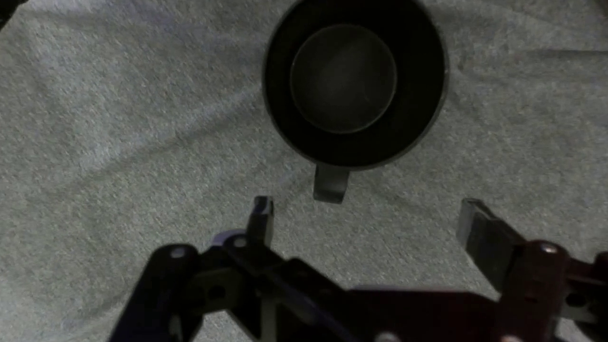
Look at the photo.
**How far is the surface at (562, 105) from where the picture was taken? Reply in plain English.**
24.3 centimeters from the camera.

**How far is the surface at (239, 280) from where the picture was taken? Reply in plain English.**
11.1 centimeters from the camera.

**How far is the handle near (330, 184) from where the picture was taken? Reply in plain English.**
17.8 centimeters from the camera.

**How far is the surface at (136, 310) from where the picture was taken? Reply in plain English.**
8.4 centimeters from the camera.

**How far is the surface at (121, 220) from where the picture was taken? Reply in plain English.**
28.9 centimeters from the camera.

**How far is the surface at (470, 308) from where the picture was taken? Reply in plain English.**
8.9 centimeters from the camera.

